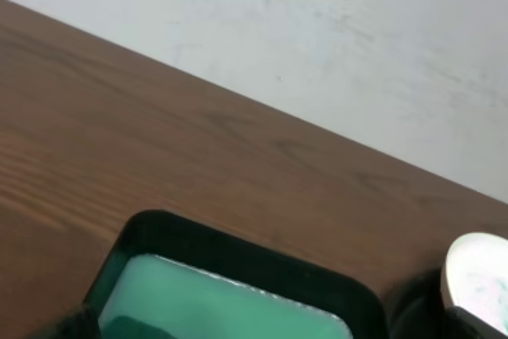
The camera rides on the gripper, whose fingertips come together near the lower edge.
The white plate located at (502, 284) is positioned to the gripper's right.
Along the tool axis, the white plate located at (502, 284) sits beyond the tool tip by 26.1 cm.
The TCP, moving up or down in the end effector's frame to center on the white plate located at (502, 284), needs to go 20.7 cm down.
